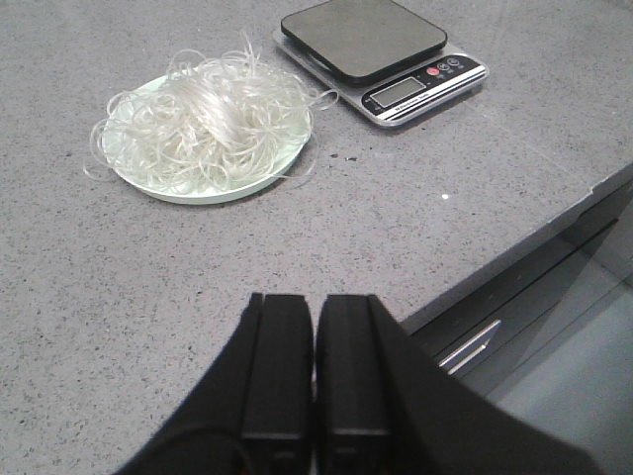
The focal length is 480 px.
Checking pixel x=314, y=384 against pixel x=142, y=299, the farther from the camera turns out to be pixel x=142, y=299.
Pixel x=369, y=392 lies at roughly 0.08 meters from the camera.
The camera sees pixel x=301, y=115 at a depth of 0.43 meters.
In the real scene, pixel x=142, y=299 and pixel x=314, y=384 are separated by 0.28 meters, point to point.
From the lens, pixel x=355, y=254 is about 0.37 meters away.
